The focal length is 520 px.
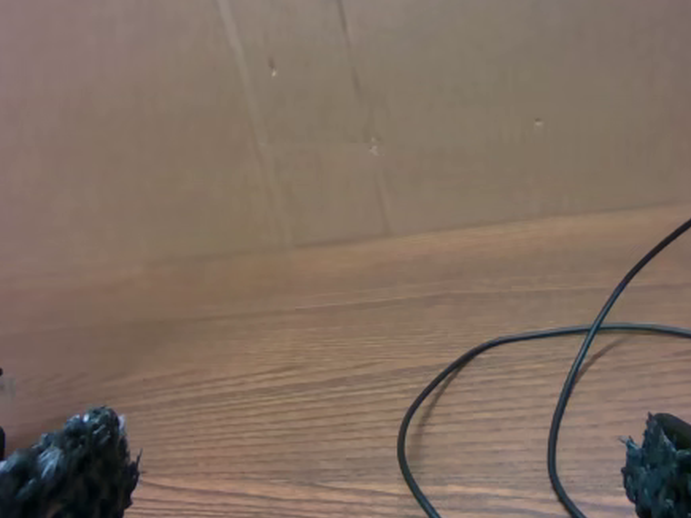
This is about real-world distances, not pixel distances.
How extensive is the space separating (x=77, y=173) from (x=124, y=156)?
0.088 m

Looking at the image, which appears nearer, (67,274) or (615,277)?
(615,277)

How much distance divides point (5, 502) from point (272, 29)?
0.595 meters

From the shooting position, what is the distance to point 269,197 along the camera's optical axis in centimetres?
68.2

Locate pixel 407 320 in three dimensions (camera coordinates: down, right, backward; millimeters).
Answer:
(56, 58, -474)

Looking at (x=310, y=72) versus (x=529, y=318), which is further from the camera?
(x=310, y=72)

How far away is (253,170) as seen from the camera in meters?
0.672

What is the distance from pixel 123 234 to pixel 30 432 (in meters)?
0.358

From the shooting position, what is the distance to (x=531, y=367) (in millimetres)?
374

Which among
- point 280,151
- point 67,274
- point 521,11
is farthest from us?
point 67,274

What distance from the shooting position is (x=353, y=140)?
61.7 centimetres

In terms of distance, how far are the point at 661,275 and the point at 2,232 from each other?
2.960ft

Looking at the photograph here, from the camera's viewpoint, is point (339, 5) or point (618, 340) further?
point (339, 5)

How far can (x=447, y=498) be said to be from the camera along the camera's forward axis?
0.298 m

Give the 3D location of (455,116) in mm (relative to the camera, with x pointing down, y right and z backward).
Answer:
(-160, 124, -569)

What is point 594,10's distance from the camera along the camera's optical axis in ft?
1.580

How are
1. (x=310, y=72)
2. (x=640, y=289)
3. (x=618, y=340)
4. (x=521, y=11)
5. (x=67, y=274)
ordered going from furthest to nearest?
(x=67, y=274), (x=310, y=72), (x=521, y=11), (x=640, y=289), (x=618, y=340)

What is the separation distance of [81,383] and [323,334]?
242 millimetres

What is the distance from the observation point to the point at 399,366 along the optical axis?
1.371 feet

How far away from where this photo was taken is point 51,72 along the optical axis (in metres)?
0.689

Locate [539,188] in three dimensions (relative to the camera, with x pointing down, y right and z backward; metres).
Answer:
(-0.082, 0.224, -0.576)

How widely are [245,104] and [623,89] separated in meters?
0.429

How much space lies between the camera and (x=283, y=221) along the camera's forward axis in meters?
0.692
